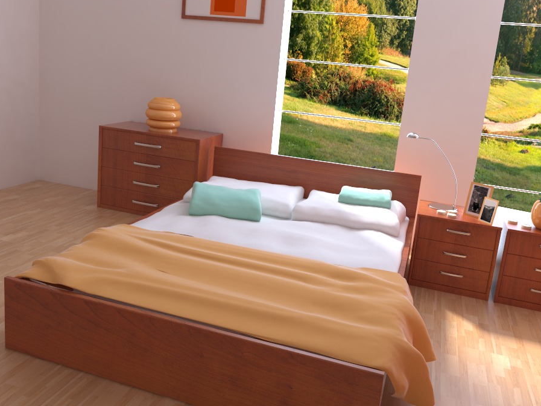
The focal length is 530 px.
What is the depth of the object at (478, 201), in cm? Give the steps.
Edge pixels: (482, 184), (474, 216)
Real span ≈ 19.0 cm
Apparent span = √((482 − 474)² + (216 − 184)²) = 33 px
Distance = focal length × real span ÷ apparent span = 530 × 19.0 ÷ 33 = 305.2 cm
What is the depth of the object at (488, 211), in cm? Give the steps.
Edge pixels: (492, 198), (484, 222)
Real span ≈ 13.8 cm
Apparent span = √((492 − 484)² + (222 − 198)²) = 25 px
Distance = focal length × real span ÷ apparent span = 530 × 13.8 ÷ 25 = 292.6 cm
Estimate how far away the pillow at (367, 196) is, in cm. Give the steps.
Edge pixels: (339, 193), (390, 199)
Real span ≈ 31.8 cm
Apparent span = √((390 − 339)² + (199 − 193)²) = 51 px
Distance = focal length × real span ÷ apparent span = 530 × 31.8 ÷ 51 = 330.5 cm
